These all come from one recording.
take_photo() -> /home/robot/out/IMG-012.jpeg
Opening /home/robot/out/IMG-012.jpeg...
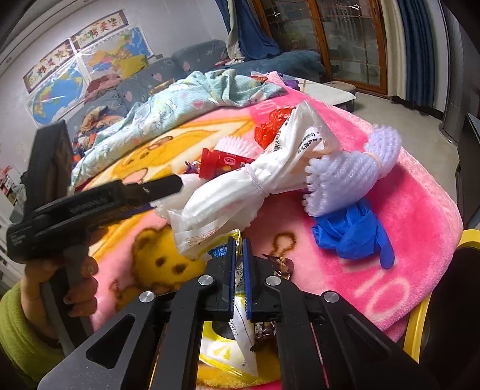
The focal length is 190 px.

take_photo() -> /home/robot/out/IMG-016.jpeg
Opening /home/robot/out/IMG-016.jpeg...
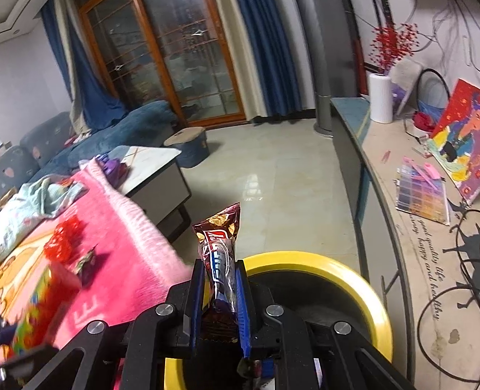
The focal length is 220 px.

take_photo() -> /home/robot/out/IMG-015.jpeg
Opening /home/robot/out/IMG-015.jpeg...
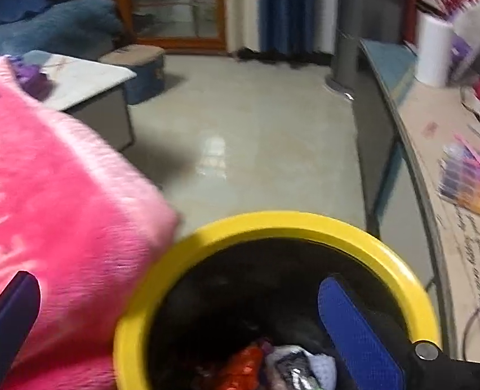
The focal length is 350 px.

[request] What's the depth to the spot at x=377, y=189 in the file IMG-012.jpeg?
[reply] 16.8 centimetres
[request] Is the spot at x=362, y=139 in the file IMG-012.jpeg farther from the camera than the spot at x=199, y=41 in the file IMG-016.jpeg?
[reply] no
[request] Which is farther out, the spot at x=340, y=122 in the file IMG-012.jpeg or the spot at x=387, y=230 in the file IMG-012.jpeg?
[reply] the spot at x=340, y=122 in the file IMG-012.jpeg
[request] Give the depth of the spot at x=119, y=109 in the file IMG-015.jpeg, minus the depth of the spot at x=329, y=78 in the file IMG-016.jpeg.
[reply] -39.5 centimetres
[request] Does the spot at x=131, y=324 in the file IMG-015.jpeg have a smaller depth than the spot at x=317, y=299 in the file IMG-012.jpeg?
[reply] no
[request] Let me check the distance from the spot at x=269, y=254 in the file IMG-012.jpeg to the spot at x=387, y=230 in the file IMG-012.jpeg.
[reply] 11.8 centimetres
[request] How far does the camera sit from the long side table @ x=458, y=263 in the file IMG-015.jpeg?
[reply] 40.2 centimetres
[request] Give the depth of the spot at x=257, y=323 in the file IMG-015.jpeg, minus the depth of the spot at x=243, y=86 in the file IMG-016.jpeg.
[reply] -140.7 centimetres
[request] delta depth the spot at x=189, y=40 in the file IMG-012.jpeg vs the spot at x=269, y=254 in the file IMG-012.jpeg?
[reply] 206.9 centimetres
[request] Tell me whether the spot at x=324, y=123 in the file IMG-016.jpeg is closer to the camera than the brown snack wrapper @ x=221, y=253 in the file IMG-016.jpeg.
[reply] no
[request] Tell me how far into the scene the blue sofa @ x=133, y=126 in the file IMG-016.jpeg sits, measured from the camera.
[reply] 173.8 centimetres
